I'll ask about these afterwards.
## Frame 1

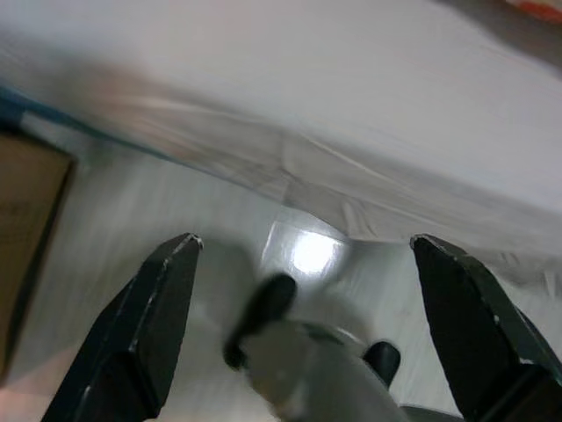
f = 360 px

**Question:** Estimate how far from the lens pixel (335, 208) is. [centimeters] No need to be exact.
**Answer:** 41

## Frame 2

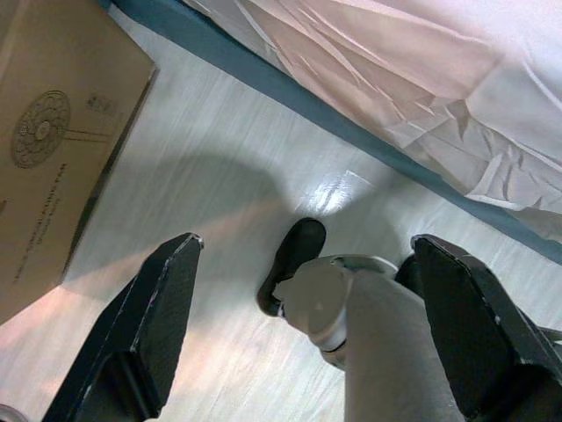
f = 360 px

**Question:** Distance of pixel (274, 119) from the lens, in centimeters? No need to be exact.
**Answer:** 62

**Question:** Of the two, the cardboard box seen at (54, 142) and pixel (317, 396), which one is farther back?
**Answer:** pixel (317, 396)

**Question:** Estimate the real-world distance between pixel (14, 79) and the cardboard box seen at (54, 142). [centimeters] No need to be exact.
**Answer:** 11

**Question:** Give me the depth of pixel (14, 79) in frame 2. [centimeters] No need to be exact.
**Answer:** 29

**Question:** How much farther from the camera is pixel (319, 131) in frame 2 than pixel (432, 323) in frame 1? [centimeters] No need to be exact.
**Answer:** 53

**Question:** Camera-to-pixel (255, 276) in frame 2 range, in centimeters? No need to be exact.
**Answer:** 66

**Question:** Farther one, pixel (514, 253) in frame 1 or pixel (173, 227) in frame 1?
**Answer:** pixel (173, 227) in frame 1

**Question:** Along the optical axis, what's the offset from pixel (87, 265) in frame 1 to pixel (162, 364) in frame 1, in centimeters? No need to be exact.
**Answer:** -59

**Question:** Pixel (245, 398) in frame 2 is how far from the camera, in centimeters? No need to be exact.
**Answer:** 69

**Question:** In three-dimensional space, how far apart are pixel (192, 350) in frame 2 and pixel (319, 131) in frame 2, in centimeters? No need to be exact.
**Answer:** 47

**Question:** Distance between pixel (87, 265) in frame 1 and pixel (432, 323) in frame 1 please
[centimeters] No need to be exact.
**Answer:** 71

